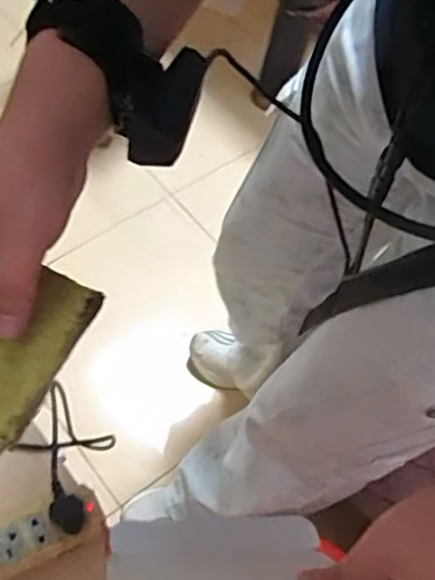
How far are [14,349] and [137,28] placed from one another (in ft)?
0.618

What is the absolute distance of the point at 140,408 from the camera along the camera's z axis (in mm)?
1338

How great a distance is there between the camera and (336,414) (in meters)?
0.578

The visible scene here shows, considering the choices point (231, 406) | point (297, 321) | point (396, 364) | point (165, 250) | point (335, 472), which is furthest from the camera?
point (165, 250)

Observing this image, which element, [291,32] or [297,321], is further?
[291,32]

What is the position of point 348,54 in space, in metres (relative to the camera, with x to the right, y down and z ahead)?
(0.110, -0.199, 0.573)

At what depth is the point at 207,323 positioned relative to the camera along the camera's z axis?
4.792 ft

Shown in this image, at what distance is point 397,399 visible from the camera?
52.2cm

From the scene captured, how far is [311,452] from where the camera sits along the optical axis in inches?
25.89

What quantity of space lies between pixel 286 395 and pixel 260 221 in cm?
21.6

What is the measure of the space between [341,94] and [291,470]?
0.403 m

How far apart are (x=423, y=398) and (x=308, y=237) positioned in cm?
25.8

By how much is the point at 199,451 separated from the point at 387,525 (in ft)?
2.210

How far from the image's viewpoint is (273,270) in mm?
771

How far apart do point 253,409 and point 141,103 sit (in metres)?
0.429

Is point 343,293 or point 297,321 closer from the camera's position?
point 343,293

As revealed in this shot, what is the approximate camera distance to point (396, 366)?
0.504 meters

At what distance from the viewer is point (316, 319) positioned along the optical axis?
653 millimetres

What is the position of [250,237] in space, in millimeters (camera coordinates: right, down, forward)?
(38, -60, 758)

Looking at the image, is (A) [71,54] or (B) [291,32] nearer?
(A) [71,54]

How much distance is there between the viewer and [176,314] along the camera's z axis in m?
1.426

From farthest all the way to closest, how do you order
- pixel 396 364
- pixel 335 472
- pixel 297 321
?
pixel 297 321, pixel 335 472, pixel 396 364

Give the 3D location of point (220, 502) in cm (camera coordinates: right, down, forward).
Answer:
(0.5, 32.3, 88.6)
